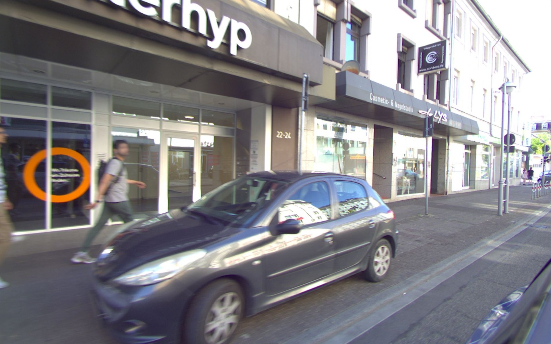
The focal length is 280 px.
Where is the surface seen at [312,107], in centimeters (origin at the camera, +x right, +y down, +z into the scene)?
(122, -175, 848)

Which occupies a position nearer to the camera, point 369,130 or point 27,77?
point 27,77

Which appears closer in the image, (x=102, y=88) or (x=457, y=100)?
(x=102, y=88)

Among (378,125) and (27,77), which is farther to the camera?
(378,125)

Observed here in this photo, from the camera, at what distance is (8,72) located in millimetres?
5364

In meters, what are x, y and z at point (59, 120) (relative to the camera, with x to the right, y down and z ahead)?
(-4.38, -0.97, 5.88)

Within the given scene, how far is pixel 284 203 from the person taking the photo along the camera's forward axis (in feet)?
15.1

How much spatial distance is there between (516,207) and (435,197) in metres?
2.91

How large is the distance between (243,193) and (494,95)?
82.9ft

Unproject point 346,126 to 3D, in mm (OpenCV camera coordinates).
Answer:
(2955, -1619, 11307)

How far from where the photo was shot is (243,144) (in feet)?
27.5

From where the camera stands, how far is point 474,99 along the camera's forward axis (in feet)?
61.4

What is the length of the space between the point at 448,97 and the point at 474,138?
303cm

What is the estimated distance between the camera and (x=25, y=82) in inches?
226

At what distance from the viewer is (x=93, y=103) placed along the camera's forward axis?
20.6ft

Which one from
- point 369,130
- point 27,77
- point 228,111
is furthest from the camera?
point 369,130

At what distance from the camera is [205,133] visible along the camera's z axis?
8.02 metres

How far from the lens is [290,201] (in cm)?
462

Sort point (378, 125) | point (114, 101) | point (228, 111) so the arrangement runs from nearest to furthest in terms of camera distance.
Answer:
point (114, 101) → point (228, 111) → point (378, 125)

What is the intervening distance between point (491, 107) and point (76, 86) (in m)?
25.2

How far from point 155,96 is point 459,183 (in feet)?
56.1

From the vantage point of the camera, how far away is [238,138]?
28.0 feet

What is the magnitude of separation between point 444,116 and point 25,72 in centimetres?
1285
